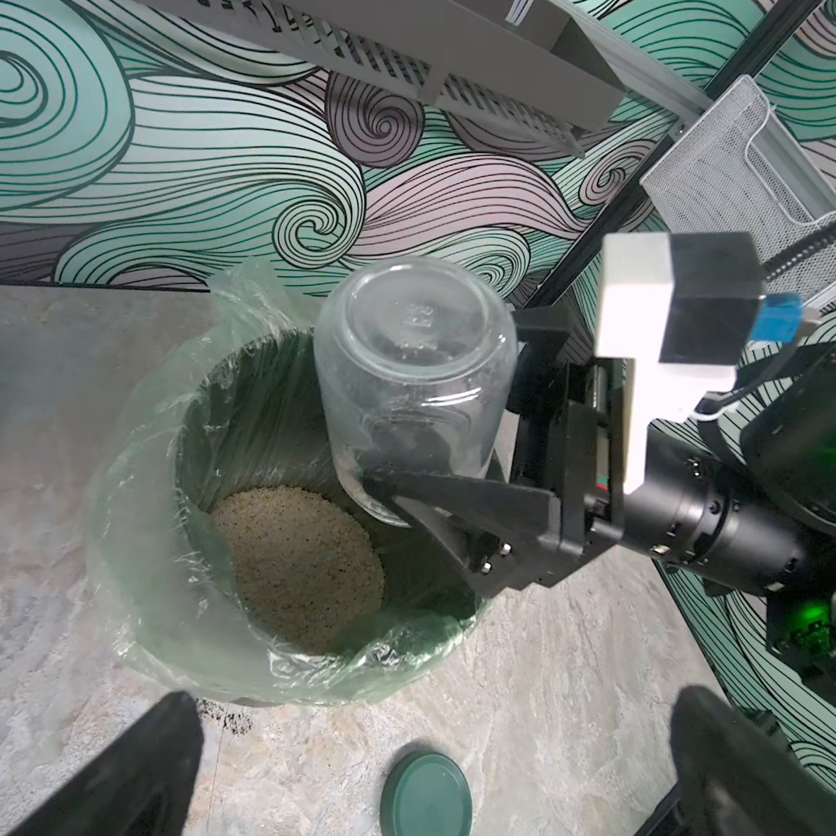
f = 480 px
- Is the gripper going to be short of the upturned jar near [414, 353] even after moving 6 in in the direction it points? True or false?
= False.
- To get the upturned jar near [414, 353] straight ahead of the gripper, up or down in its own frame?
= Up.
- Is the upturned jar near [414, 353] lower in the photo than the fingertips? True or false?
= False.
